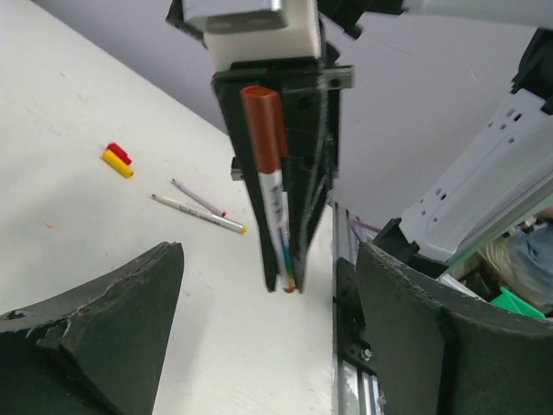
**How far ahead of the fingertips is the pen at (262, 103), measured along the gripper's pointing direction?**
Approx. 5.2 centimeters.

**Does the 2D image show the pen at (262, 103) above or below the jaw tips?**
Above.

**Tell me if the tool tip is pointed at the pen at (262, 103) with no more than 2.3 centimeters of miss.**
No

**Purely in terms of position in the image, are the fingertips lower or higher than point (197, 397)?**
Higher.

